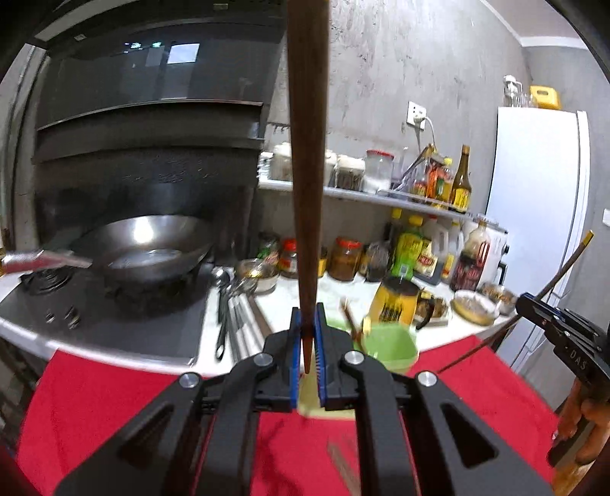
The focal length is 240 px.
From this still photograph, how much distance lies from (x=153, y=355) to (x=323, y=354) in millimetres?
388

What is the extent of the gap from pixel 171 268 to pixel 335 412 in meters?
0.369

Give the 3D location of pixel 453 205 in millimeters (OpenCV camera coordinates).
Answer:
(536, -185, 712)

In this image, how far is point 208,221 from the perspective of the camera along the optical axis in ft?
2.143

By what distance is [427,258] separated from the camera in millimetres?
807

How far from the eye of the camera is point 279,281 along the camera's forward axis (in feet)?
2.305

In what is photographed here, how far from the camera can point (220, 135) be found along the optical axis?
1.797ft

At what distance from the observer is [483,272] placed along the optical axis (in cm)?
73.5

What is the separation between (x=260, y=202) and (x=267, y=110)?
0.890 feet

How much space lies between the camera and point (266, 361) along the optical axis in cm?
7.5

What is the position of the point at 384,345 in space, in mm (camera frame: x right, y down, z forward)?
(122, 135, 326)

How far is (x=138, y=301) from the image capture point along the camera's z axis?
440 mm

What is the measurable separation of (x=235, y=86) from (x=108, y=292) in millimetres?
621

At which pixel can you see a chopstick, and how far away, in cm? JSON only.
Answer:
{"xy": [307, 152], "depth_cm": 4.2}

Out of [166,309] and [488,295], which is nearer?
[166,309]

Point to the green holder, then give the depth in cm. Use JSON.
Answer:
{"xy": [388, 343], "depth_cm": 32.4}

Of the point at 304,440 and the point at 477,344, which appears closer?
the point at 304,440

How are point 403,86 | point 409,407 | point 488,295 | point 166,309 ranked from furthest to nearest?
point 488,295, point 403,86, point 166,309, point 409,407

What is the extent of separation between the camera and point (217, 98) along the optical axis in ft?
1.596
